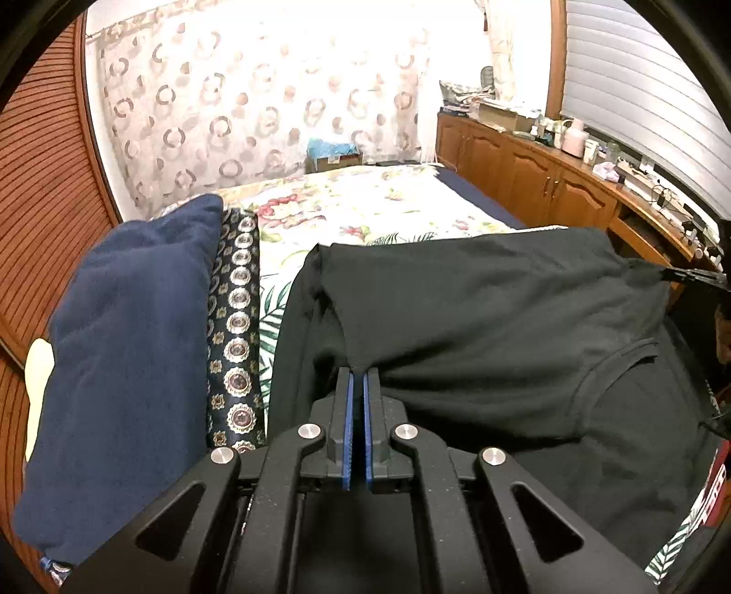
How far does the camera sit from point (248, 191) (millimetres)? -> about 1083 mm
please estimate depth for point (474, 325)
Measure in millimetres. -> about 180 mm
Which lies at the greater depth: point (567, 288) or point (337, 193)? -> point (337, 193)
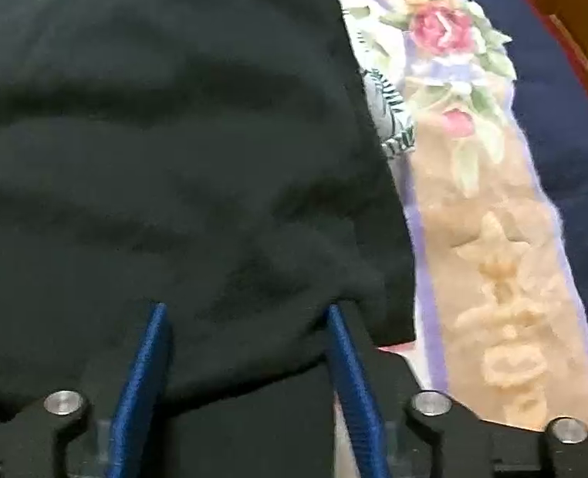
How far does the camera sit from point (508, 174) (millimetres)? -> about 488 mm
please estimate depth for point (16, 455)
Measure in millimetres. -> about 61 mm
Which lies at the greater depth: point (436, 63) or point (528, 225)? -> point (436, 63)
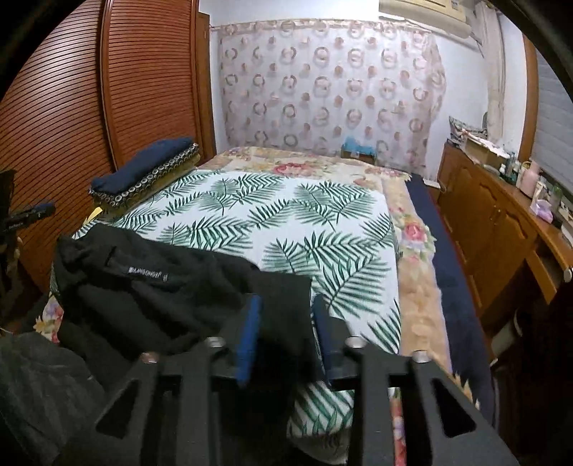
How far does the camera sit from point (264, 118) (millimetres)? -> about 1995 mm
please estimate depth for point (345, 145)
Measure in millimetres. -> about 1852 mm
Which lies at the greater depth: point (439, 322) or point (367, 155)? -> point (367, 155)
